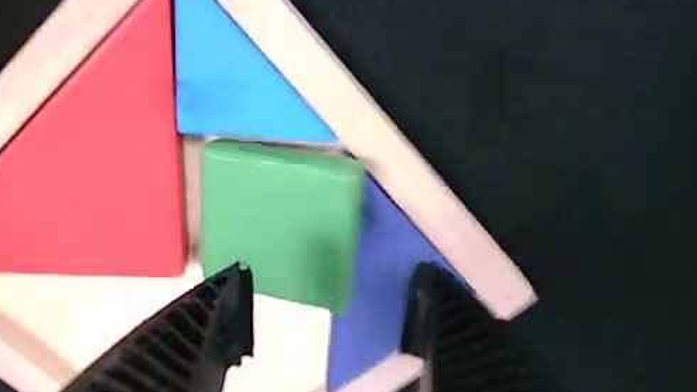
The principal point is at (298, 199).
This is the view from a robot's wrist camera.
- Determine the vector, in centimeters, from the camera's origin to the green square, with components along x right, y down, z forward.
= (-0.4, 0.2, 14.5)
